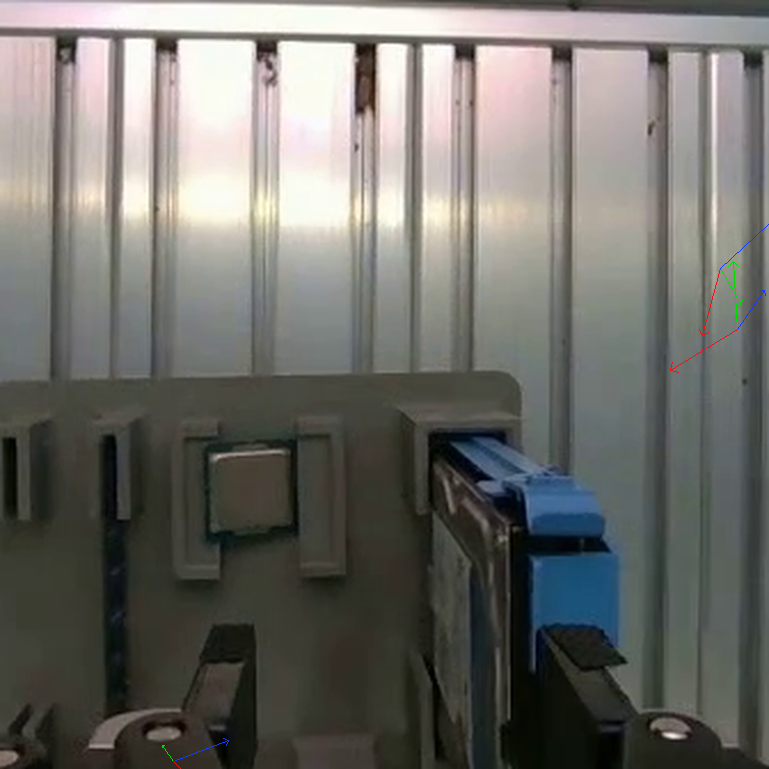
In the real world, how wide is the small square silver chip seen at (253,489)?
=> 3 cm.
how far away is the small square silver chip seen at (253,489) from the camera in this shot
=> 34 cm.
